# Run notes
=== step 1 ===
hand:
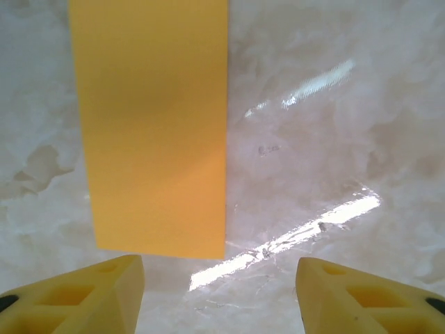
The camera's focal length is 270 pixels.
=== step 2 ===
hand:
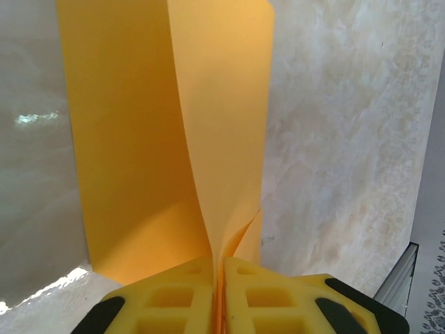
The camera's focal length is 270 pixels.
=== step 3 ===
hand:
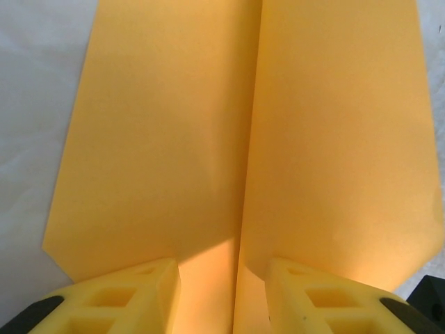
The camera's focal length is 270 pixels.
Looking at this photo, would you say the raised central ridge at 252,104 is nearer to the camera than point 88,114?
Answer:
No.
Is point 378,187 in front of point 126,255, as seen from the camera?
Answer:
No.
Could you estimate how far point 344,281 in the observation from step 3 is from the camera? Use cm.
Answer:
That's 7.1 cm.
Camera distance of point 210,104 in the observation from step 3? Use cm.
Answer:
Roughly 8.6 cm.
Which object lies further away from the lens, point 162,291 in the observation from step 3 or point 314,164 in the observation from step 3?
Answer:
Point 314,164 in the observation from step 3 lies farther out.
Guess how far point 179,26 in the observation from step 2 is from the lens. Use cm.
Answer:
About 10.0 cm.
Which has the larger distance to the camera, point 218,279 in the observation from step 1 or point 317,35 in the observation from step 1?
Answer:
Point 218,279 in the observation from step 1 is the farther one.
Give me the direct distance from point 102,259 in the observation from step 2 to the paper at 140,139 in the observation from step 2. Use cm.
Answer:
My estimate is 4.5 cm.
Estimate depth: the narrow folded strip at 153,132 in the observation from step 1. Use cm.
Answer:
About 18.9 cm from the camera.
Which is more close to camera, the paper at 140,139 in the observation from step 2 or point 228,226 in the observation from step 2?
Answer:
The paper at 140,139 in the observation from step 2 is nearer the lens.
